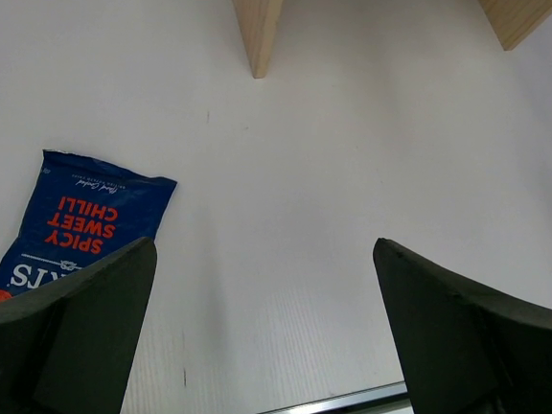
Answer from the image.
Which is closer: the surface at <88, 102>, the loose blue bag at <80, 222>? The loose blue bag at <80, 222>
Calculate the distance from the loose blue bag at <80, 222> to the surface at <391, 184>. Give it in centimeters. 34.0 cm
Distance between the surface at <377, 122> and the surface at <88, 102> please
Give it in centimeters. 34.4 cm
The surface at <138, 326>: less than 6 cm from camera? No
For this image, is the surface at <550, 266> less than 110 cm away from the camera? Yes
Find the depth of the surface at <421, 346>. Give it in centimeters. 10.8 cm
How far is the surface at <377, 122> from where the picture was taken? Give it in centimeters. 47.0 cm
